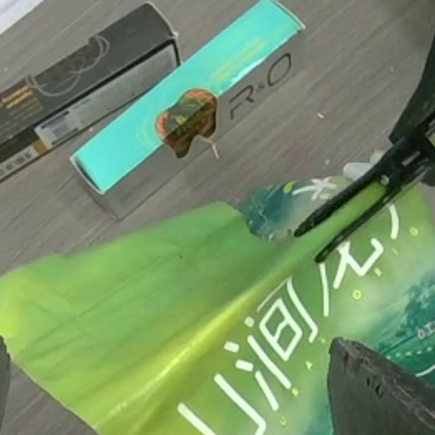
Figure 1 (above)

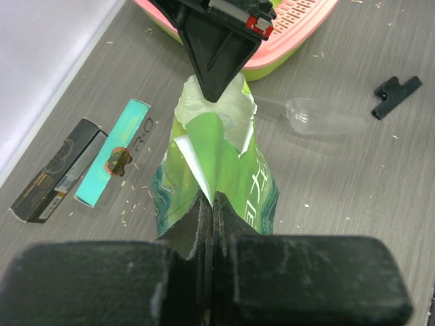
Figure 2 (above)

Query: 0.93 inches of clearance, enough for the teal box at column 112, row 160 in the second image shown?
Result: No.
